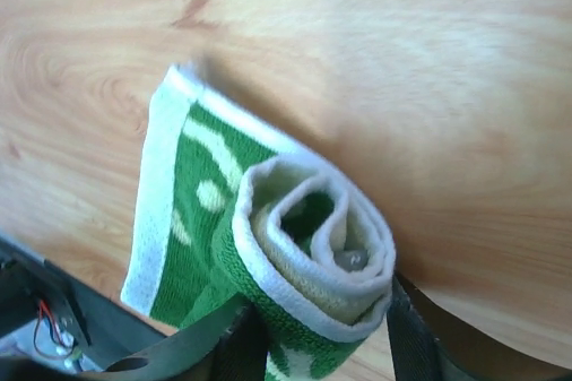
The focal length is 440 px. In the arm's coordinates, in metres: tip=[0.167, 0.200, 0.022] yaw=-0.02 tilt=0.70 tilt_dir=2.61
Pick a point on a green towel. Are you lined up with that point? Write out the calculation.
Green towel: pixel (247, 214)
Where the gripper would land if it went straight down: (351, 265)
Gap right in the image ~ -0.012 m
Gap up in the image ~ 0.035 m
Image right, in the arm's axes = (cos(yaw), sin(yaw)) = (cos(-0.02), sin(-0.02)) = (1.000, -0.020)
Image up, in the arm's axes = (-sin(yaw), cos(yaw)) = (0.020, 1.000)
Move = gap right * image right + gap up * image up = -0.012 * (1.000, -0.020) + 0.035 * (0.020, 1.000) = (-0.011, 0.035) m
Goal = tip + move = (0.167, 0.200) + (-0.011, 0.035) = (0.156, 0.235) m
Distance to move = sqrt((-0.011)**2 + 0.035**2) = 0.037 m
Lined up (within 0.02 m)? 0.037 >= 0.02, so no
